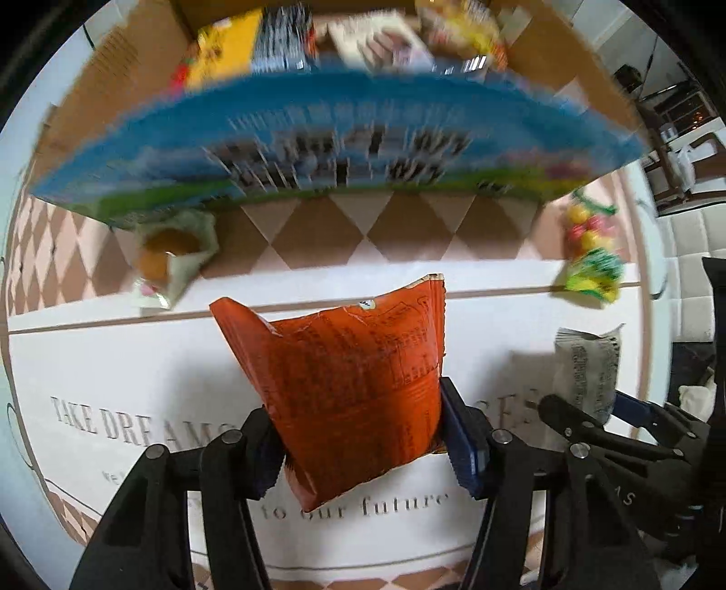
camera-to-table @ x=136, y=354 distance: 5.7 inches.
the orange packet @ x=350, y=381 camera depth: 3.1 inches.
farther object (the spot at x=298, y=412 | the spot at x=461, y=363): The spot at x=461, y=363.
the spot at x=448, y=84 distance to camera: 2.5 inches.
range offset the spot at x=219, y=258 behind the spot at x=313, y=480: 3.0 inches.
